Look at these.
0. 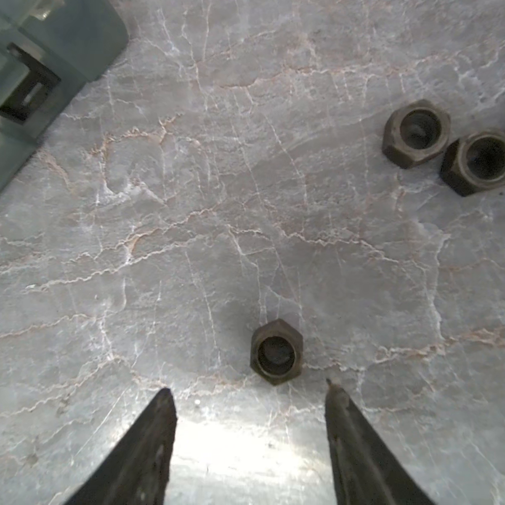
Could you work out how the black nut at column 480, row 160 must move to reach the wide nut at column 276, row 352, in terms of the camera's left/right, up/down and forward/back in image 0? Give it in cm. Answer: 7.8 cm to the left, then 7.3 cm down, then 0.8 cm forward.
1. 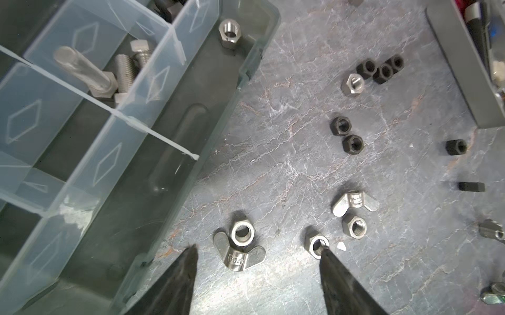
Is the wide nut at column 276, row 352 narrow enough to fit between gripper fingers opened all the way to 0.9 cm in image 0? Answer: No.
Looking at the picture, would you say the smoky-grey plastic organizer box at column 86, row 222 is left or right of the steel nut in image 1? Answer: Left.
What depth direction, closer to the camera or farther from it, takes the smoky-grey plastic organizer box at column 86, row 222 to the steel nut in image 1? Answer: Farther.
